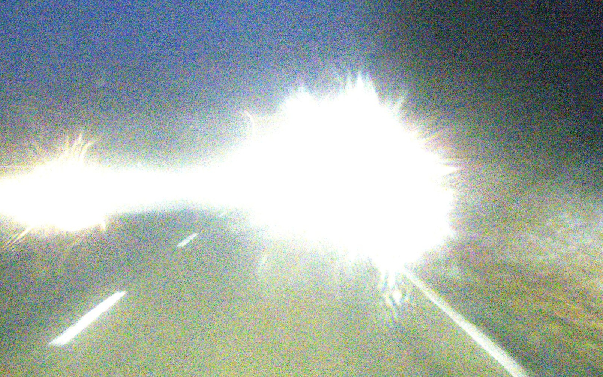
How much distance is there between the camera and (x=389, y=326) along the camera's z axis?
11.8m

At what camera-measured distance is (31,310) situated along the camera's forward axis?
1311cm

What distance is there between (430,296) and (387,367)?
5044 mm

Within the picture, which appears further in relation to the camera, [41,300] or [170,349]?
[41,300]

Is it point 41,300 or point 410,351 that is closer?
point 410,351

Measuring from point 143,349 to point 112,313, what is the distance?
7.76 ft

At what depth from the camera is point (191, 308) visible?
13.3m

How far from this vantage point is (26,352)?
10154 mm

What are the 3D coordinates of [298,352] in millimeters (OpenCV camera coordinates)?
(-27, 1301, 10309)

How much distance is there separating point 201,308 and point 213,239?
37.9ft

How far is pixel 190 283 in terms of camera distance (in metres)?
16.1

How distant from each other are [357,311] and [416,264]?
5786mm

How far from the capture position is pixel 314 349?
10.5 m

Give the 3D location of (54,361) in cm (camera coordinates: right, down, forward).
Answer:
(-186, 130, 971)

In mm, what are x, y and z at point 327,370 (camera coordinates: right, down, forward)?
(192, 1325, 9414)

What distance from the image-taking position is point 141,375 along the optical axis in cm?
918

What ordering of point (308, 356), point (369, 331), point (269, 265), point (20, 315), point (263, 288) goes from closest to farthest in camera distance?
1. point (308, 356)
2. point (369, 331)
3. point (20, 315)
4. point (263, 288)
5. point (269, 265)

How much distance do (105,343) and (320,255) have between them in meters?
9.78

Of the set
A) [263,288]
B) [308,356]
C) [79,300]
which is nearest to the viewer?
[308,356]

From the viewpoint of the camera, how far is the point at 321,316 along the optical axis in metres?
12.6

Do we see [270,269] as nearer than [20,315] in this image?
No

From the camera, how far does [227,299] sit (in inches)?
557

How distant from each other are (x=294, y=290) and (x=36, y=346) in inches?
196
